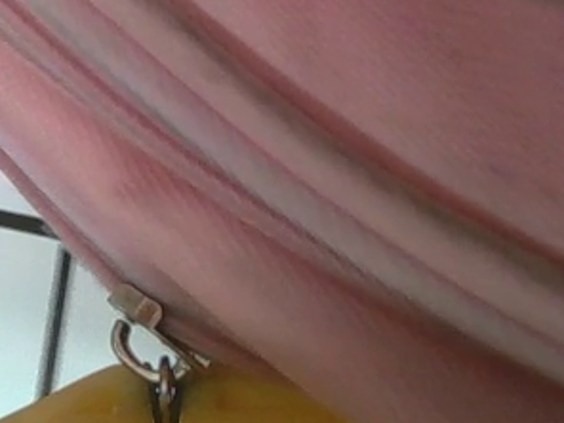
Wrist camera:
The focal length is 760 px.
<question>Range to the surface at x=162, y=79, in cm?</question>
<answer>8.7</answer>
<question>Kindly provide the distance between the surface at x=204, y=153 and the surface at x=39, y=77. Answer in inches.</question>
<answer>0.9</answer>
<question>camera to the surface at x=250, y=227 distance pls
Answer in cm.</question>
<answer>8.7</answer>
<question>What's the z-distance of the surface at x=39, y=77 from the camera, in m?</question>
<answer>0.088</answer>
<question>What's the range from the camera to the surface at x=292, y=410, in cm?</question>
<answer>8.0</answer>
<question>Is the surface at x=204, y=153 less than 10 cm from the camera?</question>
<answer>yes</answer>
